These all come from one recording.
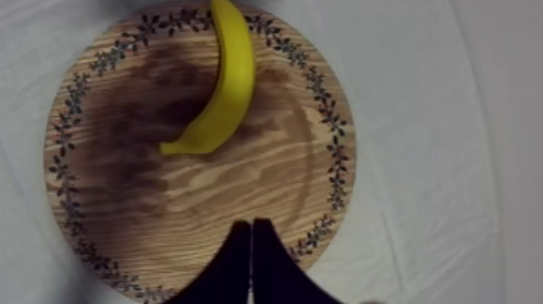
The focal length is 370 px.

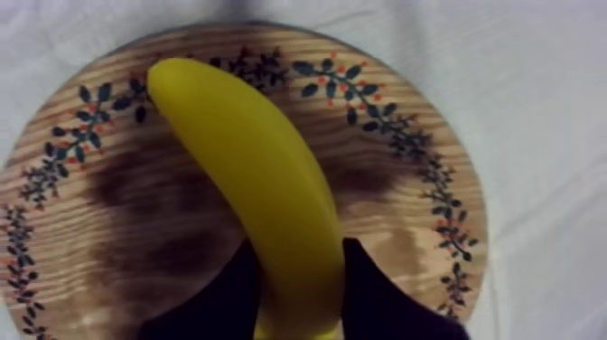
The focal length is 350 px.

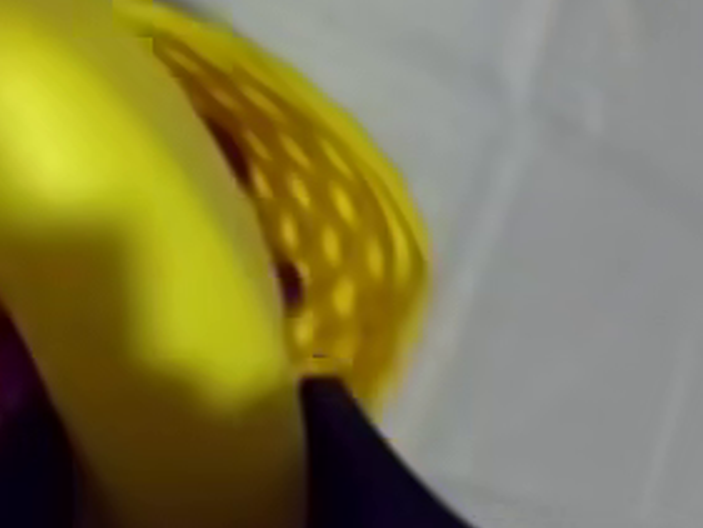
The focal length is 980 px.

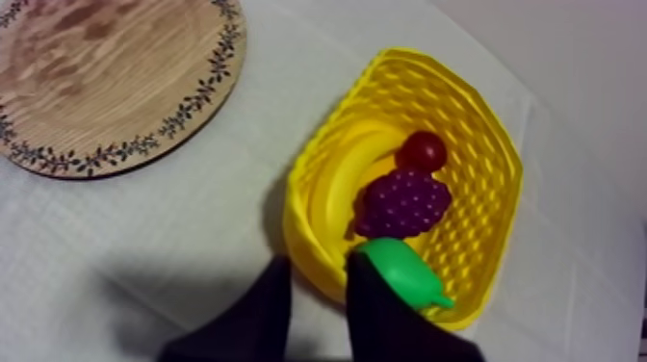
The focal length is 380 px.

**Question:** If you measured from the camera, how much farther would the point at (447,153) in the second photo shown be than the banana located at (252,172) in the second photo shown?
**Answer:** About 7.2 cm.

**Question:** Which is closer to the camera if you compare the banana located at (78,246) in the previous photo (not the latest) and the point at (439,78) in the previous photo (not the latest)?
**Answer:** It's the banana located at (78,246) in the previous photo (not the latest).

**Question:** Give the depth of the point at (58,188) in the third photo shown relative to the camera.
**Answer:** About 9.3 cm.

